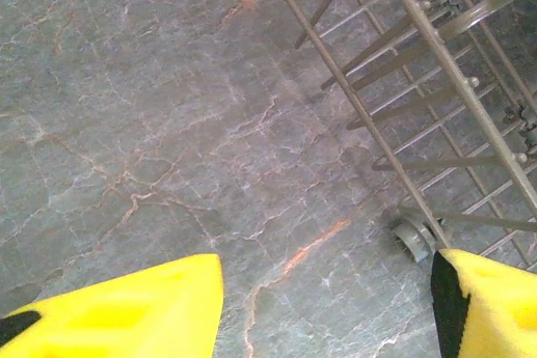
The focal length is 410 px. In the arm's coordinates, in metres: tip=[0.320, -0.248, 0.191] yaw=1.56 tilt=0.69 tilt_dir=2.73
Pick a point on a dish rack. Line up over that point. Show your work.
Dish rack: at (428, 78)
Going straight down, the gripper lands at: (245, 224)
Gap right in the picture ≈ 0.135 m
Gap up in the picture ≈ 0.104 m
Picture right, in the arm's axes = (cos(yaw), sin(yaw)) = (cos(1.56), sin(1.56)) = (0.011, 1.000)
Picture up, in the arm's axes = (-sin(yaw), cos(yaw)) = (-1.000, 0.011)
Move = gap right × picture right + gap up × picture up = 0.135 × (0.011, 1.000) + 0.104 × (-1.000, 0.011) = (-0.103, 0.136) m
New position = tip + move = (0.320, -0.248) + (-0.103, 0.136) = (0.217, -0.112) m
Length of the move = √((-0.103)² + 0.136²) = 0.171 m
Lined up before moving (within 0.02 m)? 0.171 ≥ 0.02, so no
